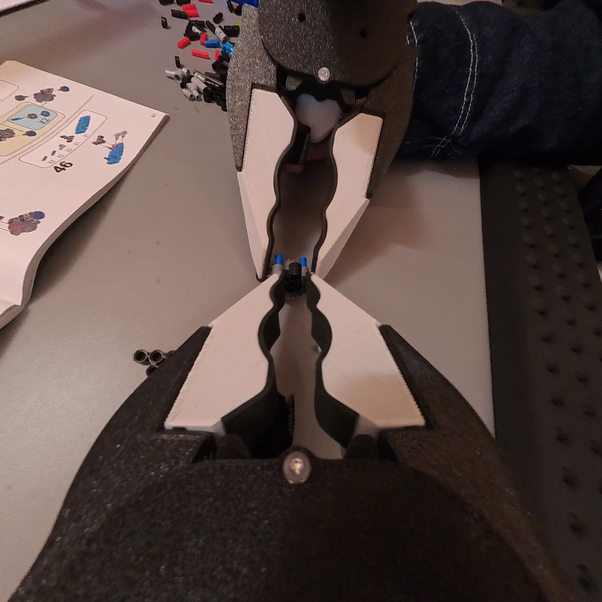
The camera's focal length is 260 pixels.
> What depth does the camera see the spot at pixel (203, 243) at? Say it as you would aloud.
seven inches
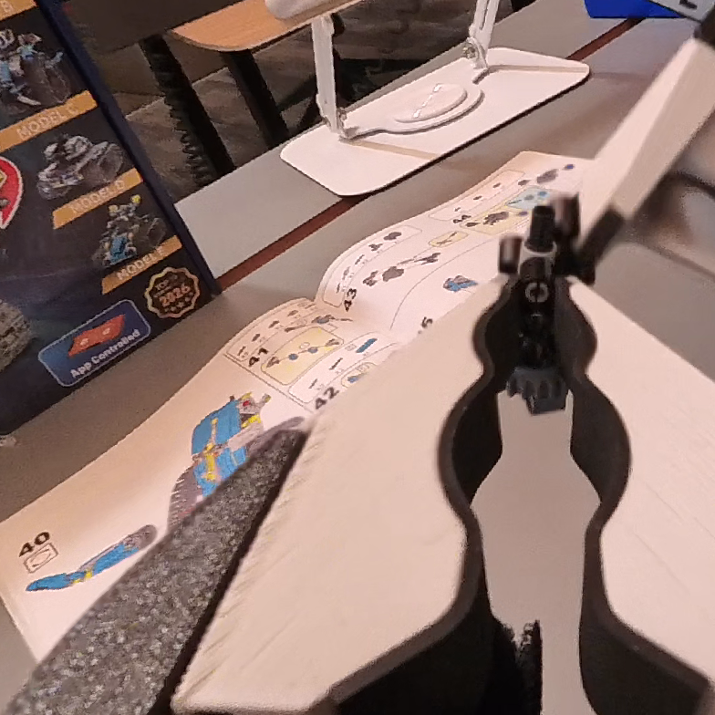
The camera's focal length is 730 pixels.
> What depth does the camera see the open instruction booklet located at (329, 332) at? Say it as you would aloud.
fifteen inches
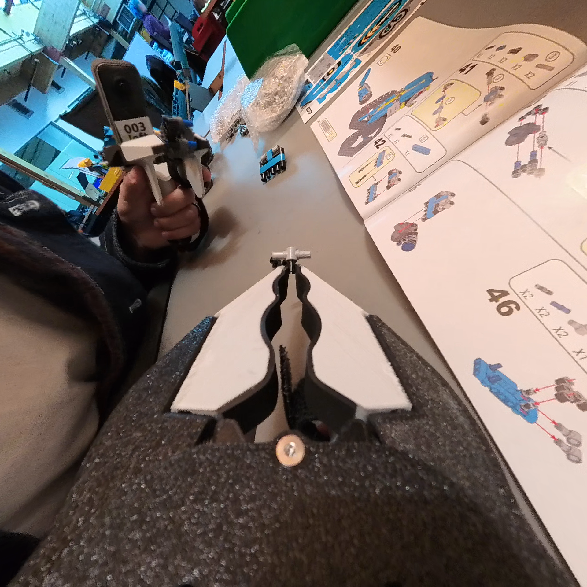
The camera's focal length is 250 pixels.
> What depth does the camera see the green bin located at (286, 28) at? Say it as you would aloud.
fourteen inches
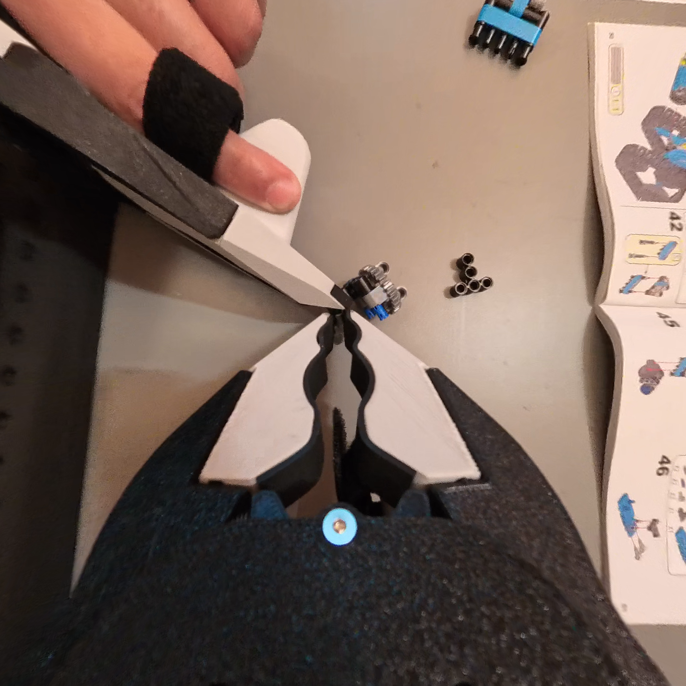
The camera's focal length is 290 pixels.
> What depth does the camera see the dark perforated mat located at (44, 334) at? Say it as you would aloud.
six inches
